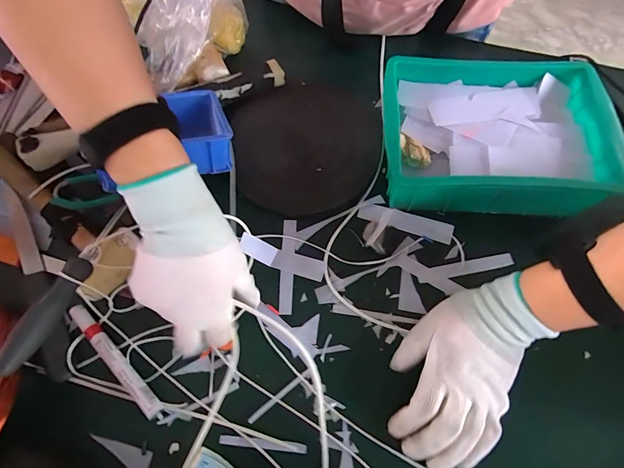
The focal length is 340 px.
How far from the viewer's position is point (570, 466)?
13.37 inches

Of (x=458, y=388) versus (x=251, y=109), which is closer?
(x=458, y=388)

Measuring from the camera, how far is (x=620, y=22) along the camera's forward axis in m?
1.549

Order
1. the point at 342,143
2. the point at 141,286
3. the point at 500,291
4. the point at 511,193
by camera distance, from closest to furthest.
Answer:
the point at 141,286 → the point at 500,291 → the point at 511,193 → the point at 342,143

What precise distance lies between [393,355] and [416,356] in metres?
0.024

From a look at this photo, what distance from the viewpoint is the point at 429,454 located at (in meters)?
0.289

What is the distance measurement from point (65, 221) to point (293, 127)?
28.4 centimetres

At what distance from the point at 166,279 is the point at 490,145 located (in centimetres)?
35.0

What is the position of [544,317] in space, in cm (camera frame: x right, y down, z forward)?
(20.2, 7.3, 29.2)

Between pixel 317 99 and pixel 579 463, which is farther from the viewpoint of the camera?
pixel 317 99

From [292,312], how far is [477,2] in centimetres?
46.3

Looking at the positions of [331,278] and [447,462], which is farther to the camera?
[331,278]

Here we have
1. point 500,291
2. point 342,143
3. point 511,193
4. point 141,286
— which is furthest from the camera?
point 342,143

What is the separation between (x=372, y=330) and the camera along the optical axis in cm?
35.1

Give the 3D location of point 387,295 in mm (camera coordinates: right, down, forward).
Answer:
(82, 67, 366)

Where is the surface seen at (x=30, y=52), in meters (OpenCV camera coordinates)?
(-0.185, -0.119, 0.225)

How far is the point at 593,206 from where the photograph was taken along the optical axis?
0.362 metres

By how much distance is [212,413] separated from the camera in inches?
11.26

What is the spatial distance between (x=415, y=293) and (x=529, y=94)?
278 millimetres

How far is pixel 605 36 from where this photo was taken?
1.488 meters

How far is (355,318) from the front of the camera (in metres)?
0.357

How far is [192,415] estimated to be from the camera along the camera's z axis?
12.75 inches

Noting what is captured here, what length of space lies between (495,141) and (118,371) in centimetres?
45.4
